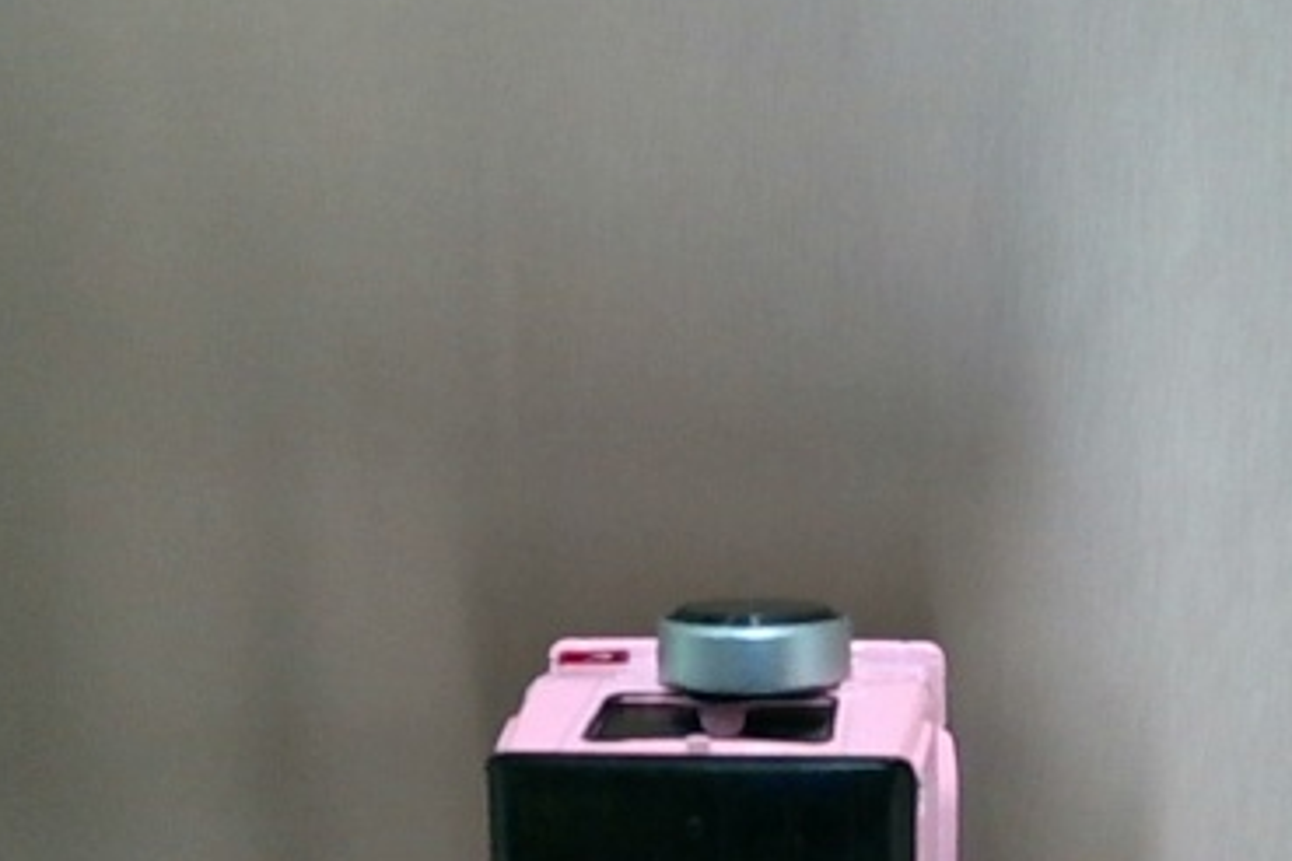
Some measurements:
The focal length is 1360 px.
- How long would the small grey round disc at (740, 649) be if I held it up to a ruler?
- Approximately 0.8 inches.
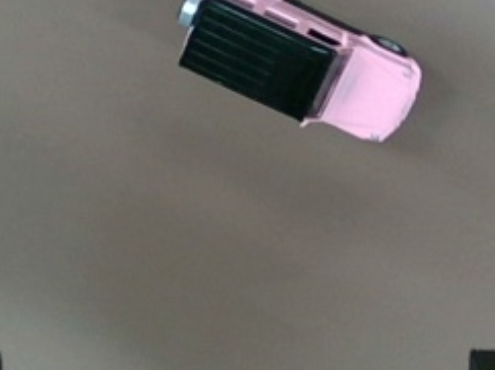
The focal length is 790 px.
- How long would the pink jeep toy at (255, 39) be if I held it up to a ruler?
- Approximately 5.1 inches.
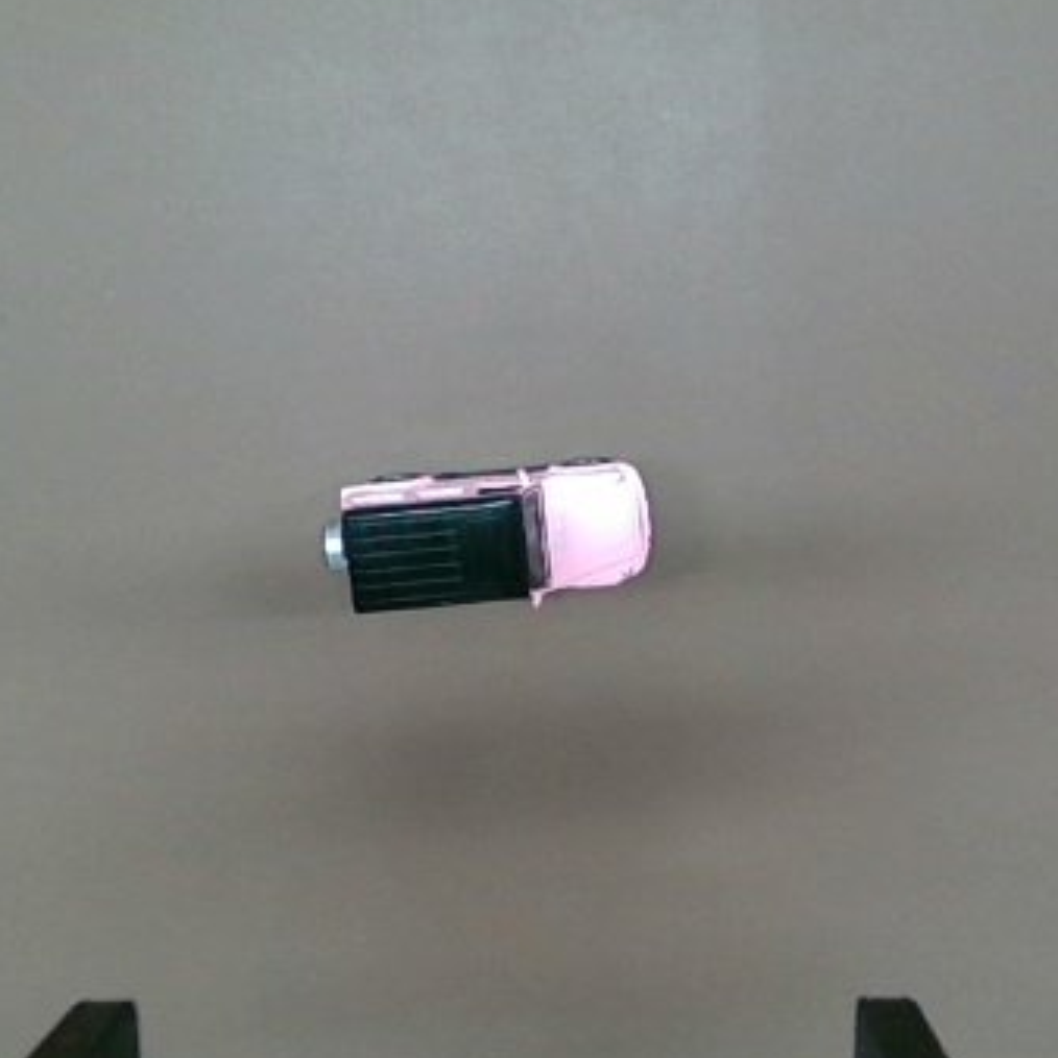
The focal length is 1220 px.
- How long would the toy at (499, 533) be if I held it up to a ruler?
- Approximately 5.1 inches.
